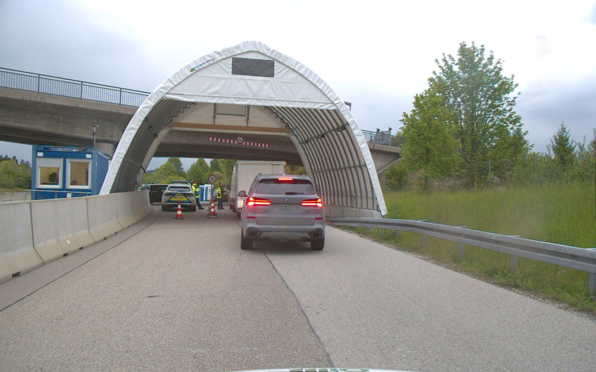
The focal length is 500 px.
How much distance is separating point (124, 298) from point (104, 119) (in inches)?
1232

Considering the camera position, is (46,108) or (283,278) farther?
(46,108)

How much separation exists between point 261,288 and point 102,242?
723 cm

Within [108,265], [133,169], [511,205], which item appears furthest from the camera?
[133,169]

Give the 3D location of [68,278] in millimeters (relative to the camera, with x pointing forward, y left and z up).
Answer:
(8018, 3749, -1455)

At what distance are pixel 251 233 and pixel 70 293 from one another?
4.64 meters

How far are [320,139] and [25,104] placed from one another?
1924cm

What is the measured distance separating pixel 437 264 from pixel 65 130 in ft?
99.6

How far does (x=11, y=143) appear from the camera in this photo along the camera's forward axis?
135 ft

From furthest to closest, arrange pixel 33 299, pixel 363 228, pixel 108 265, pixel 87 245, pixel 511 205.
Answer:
pixel 363 228 > pixel 511 205 > pixel 87 245 > pixel 108 265 > pixel 33 299

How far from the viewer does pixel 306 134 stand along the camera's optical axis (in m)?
27.4

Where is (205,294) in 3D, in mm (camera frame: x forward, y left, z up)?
(6936, 1345, -1471)

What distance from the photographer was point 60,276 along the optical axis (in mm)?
8195

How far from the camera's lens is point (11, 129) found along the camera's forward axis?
1418 inches

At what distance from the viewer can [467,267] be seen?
9747mm

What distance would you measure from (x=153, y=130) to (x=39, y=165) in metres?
4.99

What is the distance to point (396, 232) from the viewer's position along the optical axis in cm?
1494

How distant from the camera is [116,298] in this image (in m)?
6.65

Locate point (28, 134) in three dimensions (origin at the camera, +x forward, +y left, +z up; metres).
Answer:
(36.70, 20.11, 3.42)

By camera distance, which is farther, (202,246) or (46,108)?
(46,108)

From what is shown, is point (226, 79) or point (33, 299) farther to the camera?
point (226, 79)

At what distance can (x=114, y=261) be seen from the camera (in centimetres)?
973

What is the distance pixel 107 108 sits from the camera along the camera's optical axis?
109 feet
